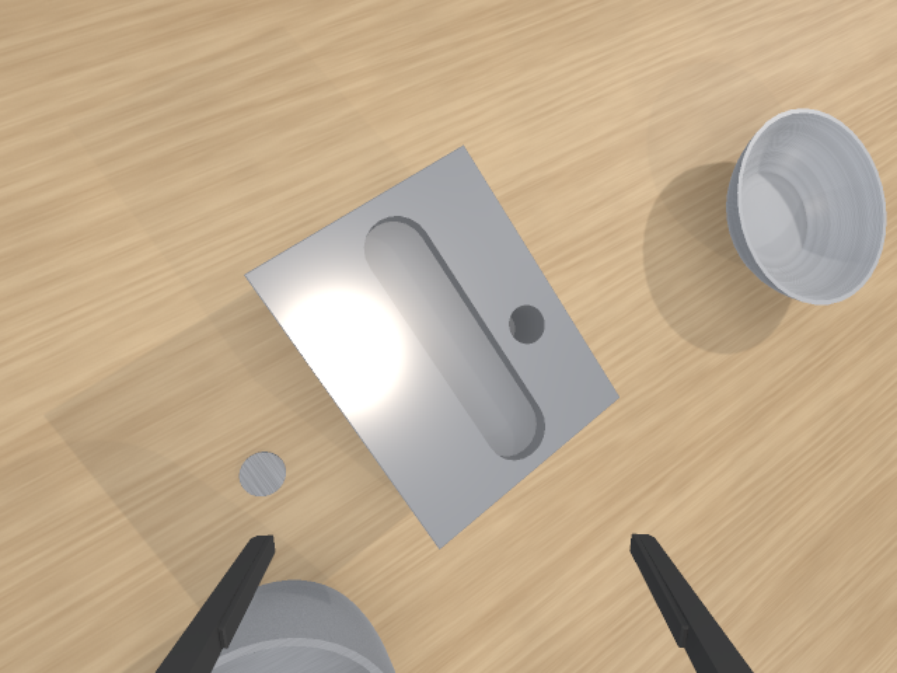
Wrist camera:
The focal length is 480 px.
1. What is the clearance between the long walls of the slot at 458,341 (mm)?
31
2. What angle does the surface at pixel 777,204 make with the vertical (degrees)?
90
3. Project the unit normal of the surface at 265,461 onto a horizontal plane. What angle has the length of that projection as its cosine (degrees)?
89
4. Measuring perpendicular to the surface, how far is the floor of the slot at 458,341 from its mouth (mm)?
9
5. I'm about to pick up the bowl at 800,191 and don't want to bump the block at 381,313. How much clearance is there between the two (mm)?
150
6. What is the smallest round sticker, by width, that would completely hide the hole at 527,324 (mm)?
19
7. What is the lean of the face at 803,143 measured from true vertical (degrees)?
38
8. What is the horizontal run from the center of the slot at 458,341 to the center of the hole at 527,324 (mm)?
35
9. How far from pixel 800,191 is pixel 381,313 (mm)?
354
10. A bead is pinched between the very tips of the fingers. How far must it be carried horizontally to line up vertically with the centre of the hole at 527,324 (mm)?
90
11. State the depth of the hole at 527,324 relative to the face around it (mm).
35
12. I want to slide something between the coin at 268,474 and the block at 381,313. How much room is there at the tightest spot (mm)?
41
